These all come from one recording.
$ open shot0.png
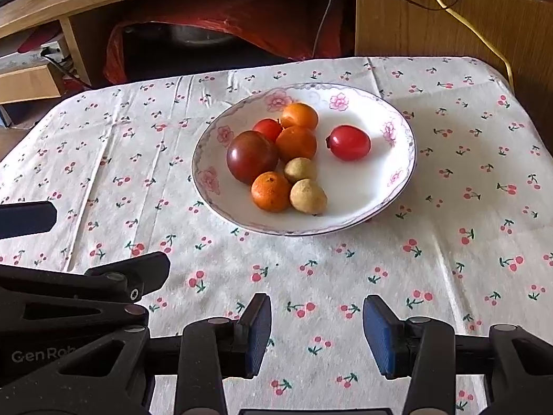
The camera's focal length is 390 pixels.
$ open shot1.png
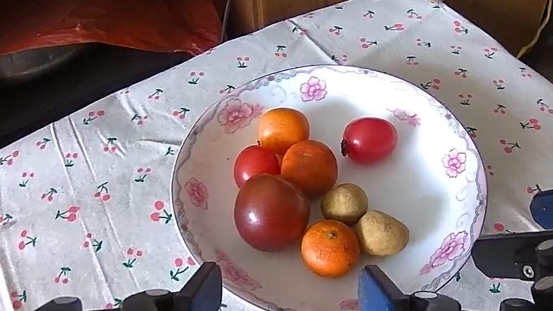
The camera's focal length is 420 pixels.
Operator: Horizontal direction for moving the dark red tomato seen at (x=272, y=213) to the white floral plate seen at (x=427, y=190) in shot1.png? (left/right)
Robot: right
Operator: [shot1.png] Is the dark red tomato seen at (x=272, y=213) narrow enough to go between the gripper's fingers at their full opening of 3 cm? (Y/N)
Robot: N
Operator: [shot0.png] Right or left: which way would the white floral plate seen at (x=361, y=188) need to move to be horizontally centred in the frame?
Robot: left
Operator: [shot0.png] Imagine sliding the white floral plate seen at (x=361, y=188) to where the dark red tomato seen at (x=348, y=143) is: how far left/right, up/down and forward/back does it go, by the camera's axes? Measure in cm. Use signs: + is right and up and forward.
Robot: -0.9, +3.7, +0.9
